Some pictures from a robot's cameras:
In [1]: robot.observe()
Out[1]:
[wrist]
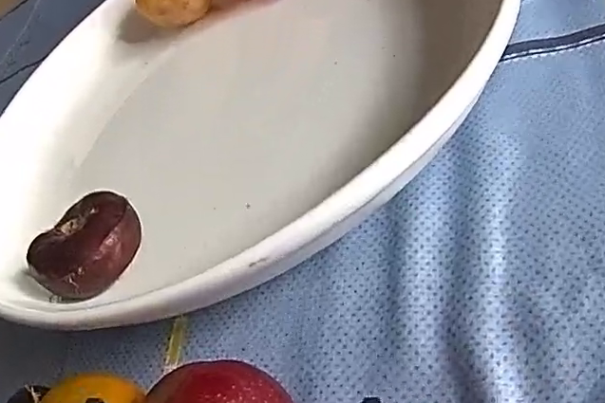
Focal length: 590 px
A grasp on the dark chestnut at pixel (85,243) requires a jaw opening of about 4 cm.
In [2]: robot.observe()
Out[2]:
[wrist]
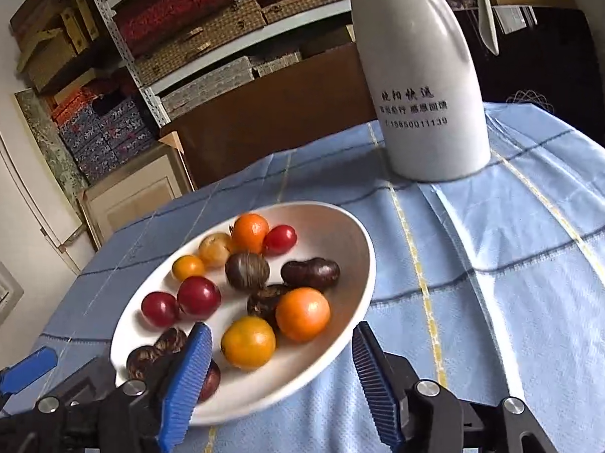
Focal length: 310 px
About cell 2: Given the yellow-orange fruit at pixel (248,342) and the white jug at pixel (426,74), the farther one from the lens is the white jug.
